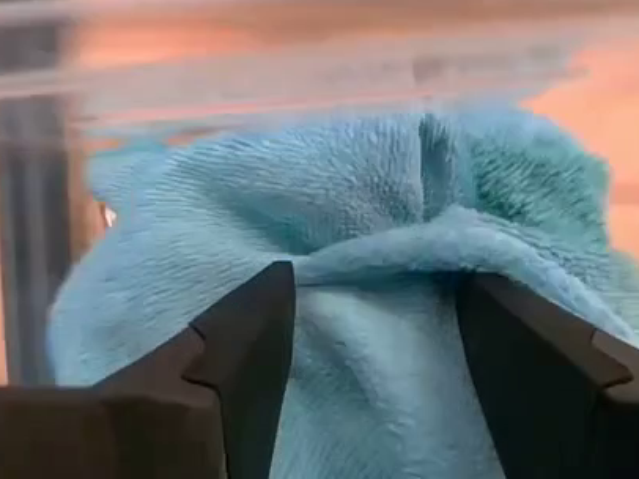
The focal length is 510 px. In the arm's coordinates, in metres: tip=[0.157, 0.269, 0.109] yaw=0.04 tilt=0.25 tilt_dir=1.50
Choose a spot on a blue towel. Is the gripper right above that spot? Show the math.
Blue towel: pixel (397, 197)
Where the gripper would land: (381, 286)
Gap right in the picture ~ 0.005 m
Gap up in the picture ~ 0.019 m
Picture right, in the arm's axes = (cos(yaw), sin(yaw)) = (cos(0.04), sin(0.04)) = (0.999, 0.040)
Picture up, in the arm's axes = (-sin(yaw), cos(yaw)) = (-0.040, 0.999)
Move = gap right * picture right + gap up * picture up = 0.005 * (0.999, 0.040) + 0.019 * (-0.040, 0.999) = (0.004, 0.019) m
New position = tip + move = (0.157, 0.269) + (0.004, 0.019) = (0.161, 0.288) m
Distance to move = sqrt(0.004**2 + 0.019**2) = 0.019 m
Lined up (within 0.02 m)? 0.019 < 0.02, so yes
